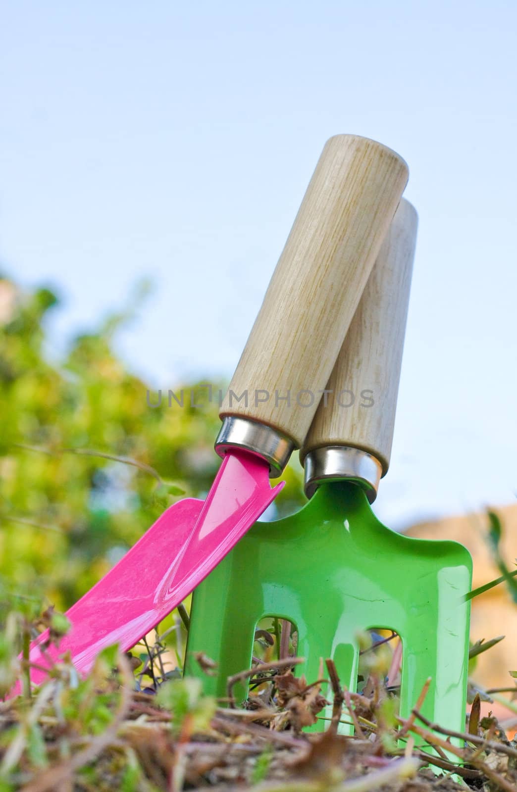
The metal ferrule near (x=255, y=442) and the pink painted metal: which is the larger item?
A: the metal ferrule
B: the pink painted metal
B: the pink painted metal
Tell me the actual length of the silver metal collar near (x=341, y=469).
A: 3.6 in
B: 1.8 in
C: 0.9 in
C: 0.9 in
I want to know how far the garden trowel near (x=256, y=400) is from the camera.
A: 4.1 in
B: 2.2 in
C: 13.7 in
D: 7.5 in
C: 13.7 in
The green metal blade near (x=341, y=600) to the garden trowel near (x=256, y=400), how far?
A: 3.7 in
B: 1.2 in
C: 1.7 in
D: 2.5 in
D: 2.5 in
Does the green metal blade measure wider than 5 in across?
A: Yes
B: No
B: No
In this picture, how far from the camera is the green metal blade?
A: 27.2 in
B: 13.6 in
B: 13.6 in
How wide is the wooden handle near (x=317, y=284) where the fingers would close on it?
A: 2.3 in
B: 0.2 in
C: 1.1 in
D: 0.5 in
C: 1.1 in
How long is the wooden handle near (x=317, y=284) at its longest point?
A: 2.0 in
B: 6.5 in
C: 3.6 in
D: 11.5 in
C: 3.6 in
